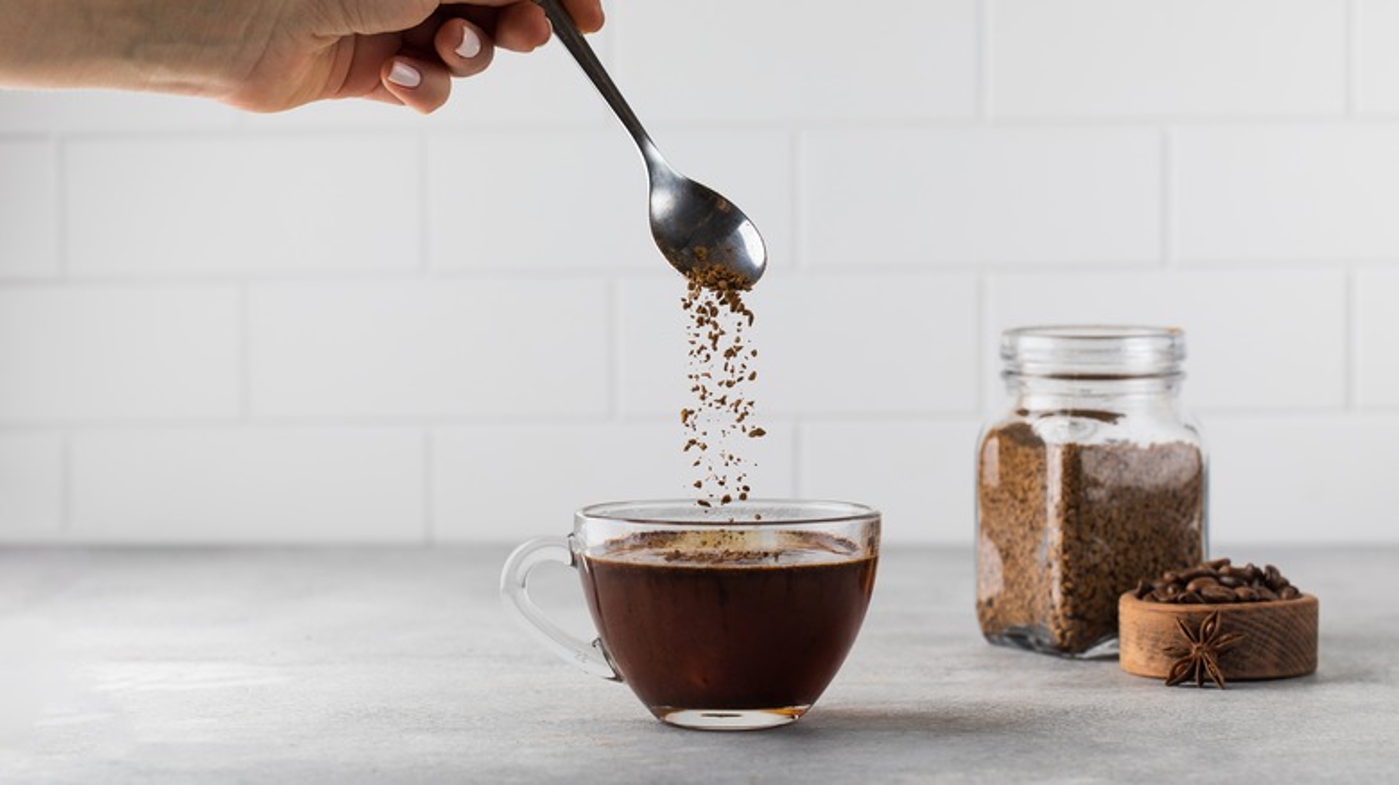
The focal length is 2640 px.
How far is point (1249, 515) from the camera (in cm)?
137.4
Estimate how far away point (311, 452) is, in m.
1.391
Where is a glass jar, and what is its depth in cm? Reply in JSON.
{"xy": [1084, 484], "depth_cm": 101.6}
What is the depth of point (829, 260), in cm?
136.9
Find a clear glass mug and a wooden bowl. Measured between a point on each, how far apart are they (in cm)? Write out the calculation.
Clear glass mug: at (712, 601), depth ~ 87.8 cm
Wooden bowl: at (1243, 660), depth ~ 97.9 cm
Gap in the image plane ~ 20.0 cm
Depth gap = 97.9 - 87.8 = 10.1 cm
Total distance = sqrt(gap in the image plane**2 + depth gap**2) = sqrt(20.0**2 + 10.1**2) = 22.4 cm
